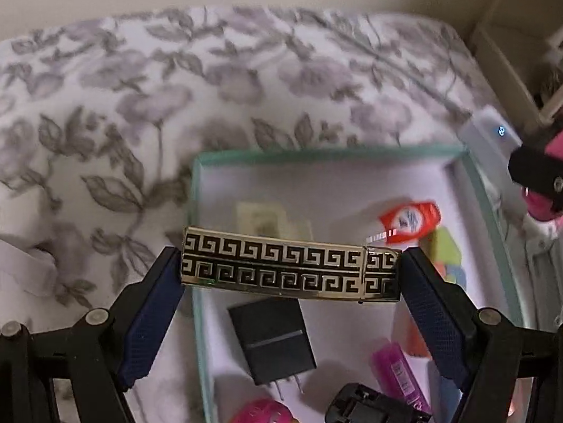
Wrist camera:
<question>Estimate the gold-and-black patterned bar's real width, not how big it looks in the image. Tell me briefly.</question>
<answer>Close to 0.8 inches.</answer>
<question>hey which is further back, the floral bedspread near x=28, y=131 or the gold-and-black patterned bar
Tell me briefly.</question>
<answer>The floral bedspread, I'd say.</answer>
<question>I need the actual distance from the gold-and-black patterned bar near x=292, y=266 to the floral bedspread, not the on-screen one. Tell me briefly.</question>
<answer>Around 11.5 inches.</answer>
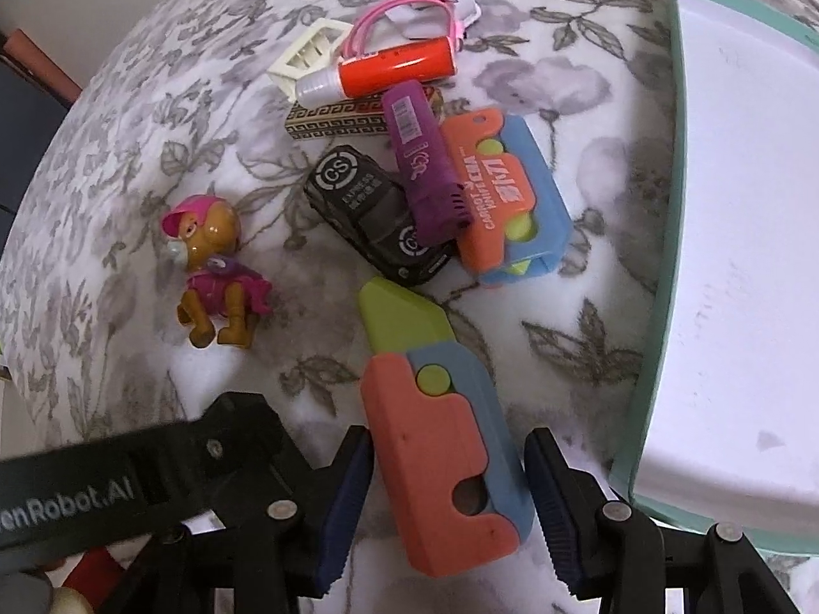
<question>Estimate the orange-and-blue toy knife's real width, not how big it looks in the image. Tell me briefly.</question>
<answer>Close to 1.5 inches.</answer>
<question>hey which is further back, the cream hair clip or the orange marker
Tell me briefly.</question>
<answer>The cream hair clip, I'd say.</answer>
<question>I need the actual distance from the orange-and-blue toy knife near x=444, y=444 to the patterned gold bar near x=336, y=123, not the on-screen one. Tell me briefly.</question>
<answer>Around 6.1 inches.</answer>
